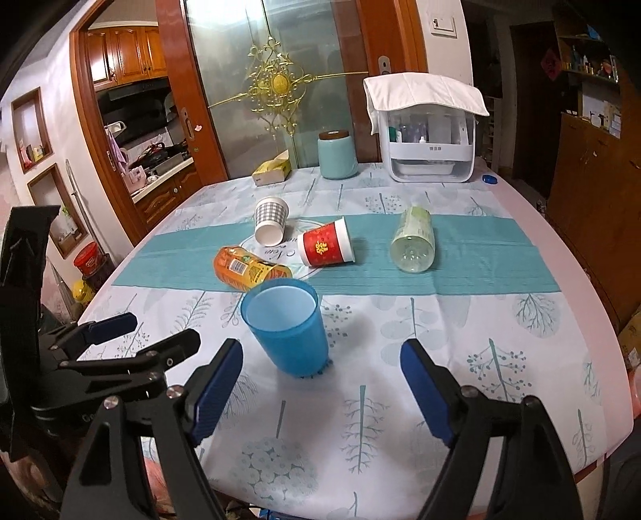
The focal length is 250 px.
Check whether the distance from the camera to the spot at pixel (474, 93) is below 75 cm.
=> Yes.
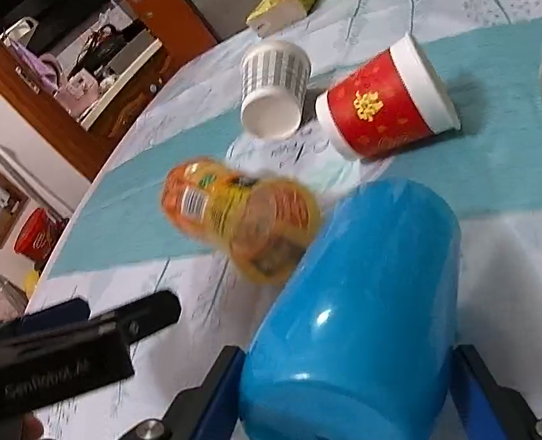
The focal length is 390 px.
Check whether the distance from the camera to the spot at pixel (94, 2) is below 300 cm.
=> Yes.
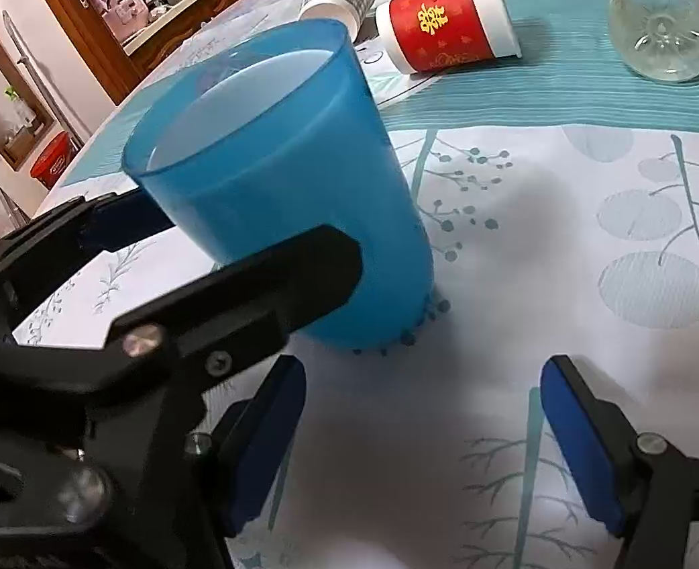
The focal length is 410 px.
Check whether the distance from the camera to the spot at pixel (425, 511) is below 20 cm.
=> Yes.
